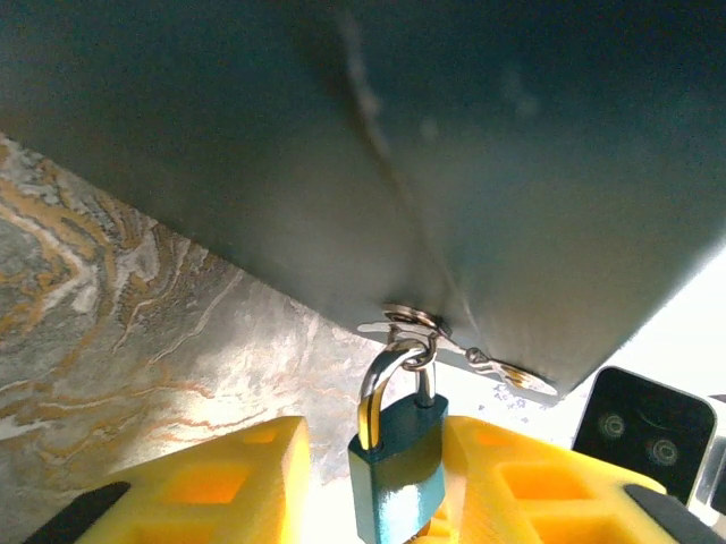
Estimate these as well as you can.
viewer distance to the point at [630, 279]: 5.1 centimetres
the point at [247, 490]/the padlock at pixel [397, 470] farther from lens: The padlock at pixel [397, 470]
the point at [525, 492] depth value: 7.2 centimetres
